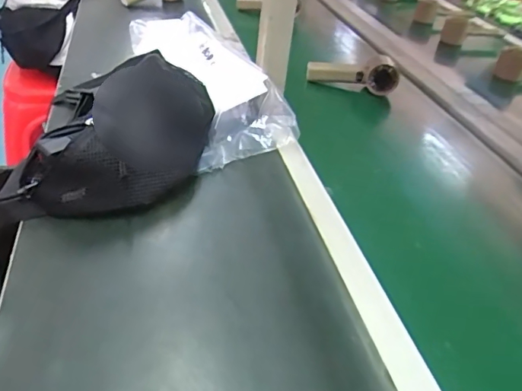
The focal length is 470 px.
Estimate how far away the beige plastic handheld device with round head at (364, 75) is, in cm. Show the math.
Endpoints: (306, 75), (399, 75)
Physical span ~ 17.1 cm
Span in the image = 399 - 306 = 93 px
Distance = focal length * physical span / span in the image = 470 * 17.1 / 93 = 86.4 cm
